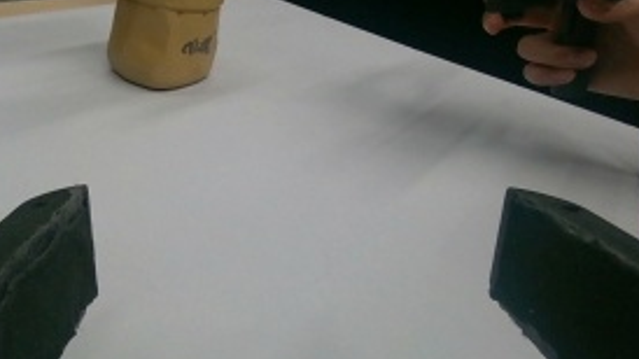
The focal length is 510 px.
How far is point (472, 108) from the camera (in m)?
0.472
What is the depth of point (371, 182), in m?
0.325
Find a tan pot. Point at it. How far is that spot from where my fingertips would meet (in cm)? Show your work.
Where the fingertips would meet: at (292, 215), depth: about 11.4 cm
Tan pot: at (164, 22), depth: about 34.8 cm
Ahead = object depth - fingertip depth = 34.8 - 11.4 = 23.4 cm
Right of the fingertips: about -6.8 cm
Down from the fingertips: about -11.7 cm
Total distance = sqrt(ahead^2 + right^2 + down^2) = sqrt(23.4^2 + (-6.8)^2 + (-11.7)^2) = 27.0 cm
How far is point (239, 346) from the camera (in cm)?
19.8
